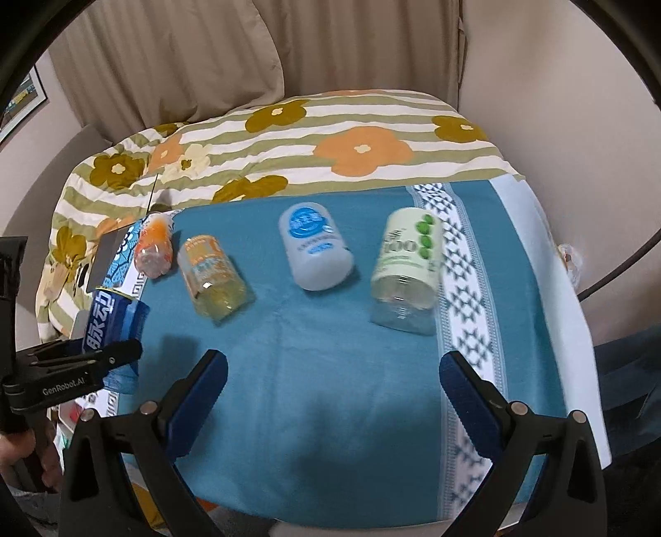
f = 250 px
> Let's figure out how wide the blue logo at pixel (306, 222) is. Round it. Answer in a sentence.
The span of the blue logo at pixel (306, 222) from edge to edge is 4cm.
> how far away is the blue logo at pixel (306, 222) from the floral blanket at pixel (375, 139)
Round it. Answer in a sentence.
Taking depth into account, the floral blanket at pixel (375, 139) and the blue logo at pixel (306, 222) are 65cm apart.
